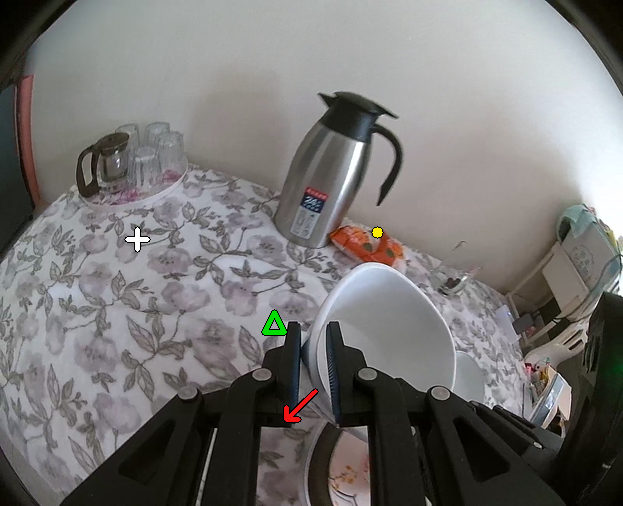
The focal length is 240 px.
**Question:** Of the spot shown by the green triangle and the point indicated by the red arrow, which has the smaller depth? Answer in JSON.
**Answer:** {"estimate": "point indicated by the red arrow"}

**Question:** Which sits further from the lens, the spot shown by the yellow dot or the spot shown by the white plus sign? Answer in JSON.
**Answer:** {"estimate": "spot shown by the yellow dot"}

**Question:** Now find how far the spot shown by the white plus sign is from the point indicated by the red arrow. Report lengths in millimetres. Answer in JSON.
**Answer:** {"estimate_mm": 385}

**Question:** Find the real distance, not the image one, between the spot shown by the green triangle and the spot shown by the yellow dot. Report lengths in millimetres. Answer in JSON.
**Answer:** {"estimate_mm": 351}

